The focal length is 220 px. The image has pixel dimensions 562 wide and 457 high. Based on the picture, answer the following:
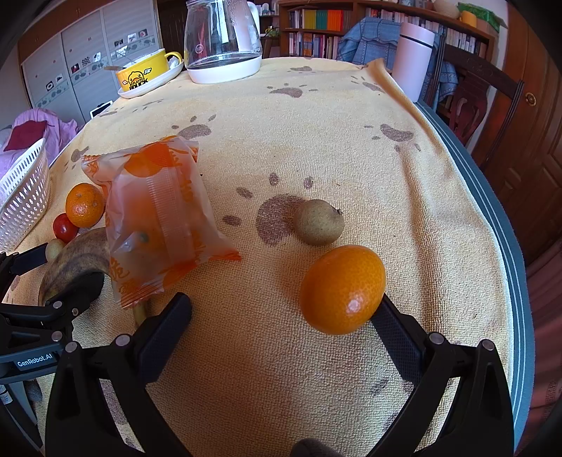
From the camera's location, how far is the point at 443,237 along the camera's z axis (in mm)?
118

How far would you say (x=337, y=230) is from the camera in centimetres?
11.6

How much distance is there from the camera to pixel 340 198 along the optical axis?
0.491 ft

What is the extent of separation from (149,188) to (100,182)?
0.098 ft

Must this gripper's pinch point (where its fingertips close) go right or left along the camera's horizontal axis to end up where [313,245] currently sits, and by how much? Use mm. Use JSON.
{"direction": "right", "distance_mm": 20}

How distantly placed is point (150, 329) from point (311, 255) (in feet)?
0.307

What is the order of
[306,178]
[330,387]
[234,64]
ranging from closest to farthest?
[330,387] → [306,178] → [234,64]

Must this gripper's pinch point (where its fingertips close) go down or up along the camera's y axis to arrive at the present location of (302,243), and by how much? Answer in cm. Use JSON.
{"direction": "up", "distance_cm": 2.9}

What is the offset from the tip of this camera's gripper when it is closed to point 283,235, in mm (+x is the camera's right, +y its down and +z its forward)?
(2, -35, 4)

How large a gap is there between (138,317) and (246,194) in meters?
0.109

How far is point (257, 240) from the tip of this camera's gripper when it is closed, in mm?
34

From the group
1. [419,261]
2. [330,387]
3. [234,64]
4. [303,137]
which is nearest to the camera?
[330,387]

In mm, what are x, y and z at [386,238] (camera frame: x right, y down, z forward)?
(70, 4, 130)

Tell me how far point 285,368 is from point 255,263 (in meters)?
0.060

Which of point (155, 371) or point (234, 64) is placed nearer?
point (155, 371)

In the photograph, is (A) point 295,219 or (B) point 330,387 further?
(A) point 295,219

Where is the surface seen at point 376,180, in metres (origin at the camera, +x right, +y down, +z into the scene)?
(0.079, -0.042, 0.161)

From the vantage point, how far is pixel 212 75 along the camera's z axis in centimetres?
29.7

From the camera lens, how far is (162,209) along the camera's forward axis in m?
0.084

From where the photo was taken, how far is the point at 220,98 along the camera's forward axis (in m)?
0.254

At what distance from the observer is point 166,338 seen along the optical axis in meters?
0.077

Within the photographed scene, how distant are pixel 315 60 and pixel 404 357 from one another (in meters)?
0.516

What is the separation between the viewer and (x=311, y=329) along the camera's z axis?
0.332ft

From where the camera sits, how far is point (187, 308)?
0.330 feet

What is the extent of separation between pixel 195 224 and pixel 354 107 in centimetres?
25.3

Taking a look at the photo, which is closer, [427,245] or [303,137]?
[427,245]

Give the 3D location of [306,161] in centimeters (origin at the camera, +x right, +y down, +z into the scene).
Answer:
(2.3, -5.8, 17.3)
